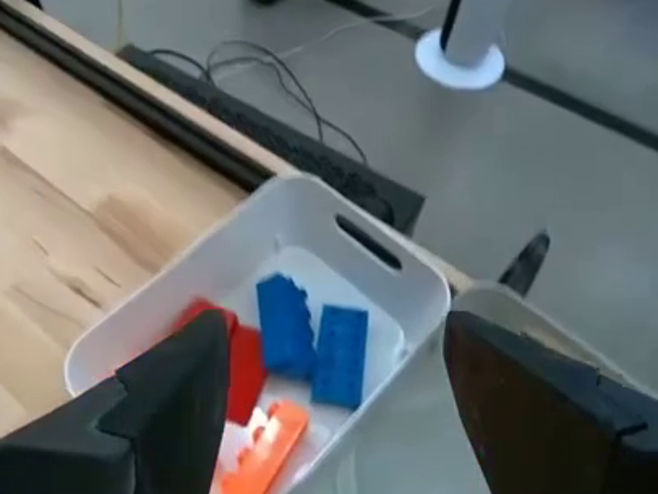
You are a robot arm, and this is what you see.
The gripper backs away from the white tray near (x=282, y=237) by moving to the right.
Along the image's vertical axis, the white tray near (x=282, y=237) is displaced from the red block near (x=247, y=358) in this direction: up.
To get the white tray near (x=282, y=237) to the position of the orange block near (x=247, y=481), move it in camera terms 0.018 meters left, 0.138 meters down and 0.102 meters back.
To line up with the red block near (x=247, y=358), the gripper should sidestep left.
